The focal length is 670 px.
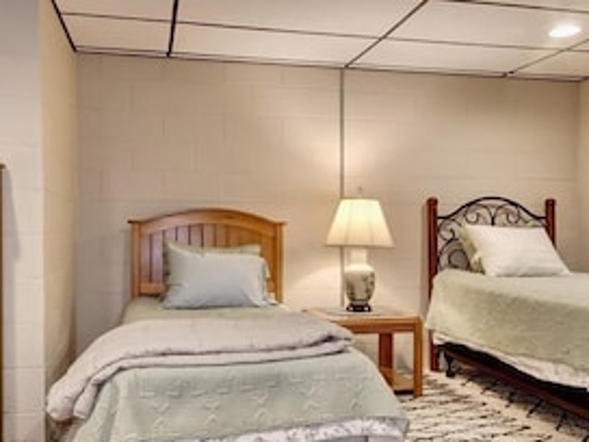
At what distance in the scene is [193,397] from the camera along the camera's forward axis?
2.24 metres

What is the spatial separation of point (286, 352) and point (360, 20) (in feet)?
6.62

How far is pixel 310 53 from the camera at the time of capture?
4317mm

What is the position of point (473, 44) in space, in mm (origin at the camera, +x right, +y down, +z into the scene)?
(1068, -1053, 4167)

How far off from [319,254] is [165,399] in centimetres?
255

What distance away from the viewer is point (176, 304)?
143 inches

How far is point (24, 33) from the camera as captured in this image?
2968 millimetres

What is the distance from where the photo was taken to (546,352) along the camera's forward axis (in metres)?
3.28

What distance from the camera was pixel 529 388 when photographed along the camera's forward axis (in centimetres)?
353

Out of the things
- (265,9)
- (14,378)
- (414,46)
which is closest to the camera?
(14,378)

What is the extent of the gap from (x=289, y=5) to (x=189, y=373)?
1.98 metres

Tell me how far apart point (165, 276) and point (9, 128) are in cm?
140

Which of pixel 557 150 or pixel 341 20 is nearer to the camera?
pixel 341 20

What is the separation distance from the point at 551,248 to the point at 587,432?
144 cm

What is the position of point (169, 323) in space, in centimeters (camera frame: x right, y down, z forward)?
(-50, 41, 264)

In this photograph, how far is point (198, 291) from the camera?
12.0ft

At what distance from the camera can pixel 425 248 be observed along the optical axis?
15.9 feet

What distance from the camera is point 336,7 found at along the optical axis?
3450 millimetres

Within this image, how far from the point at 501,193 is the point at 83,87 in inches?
119

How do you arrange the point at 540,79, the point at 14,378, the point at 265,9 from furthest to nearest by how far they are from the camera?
the point at 540,79 > the point at 265,9 > the point at 14,378

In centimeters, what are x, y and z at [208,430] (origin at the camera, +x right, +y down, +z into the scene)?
(-29, 71, 223)

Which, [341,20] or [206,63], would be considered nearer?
[341,20]

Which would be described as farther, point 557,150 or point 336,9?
point 557,150
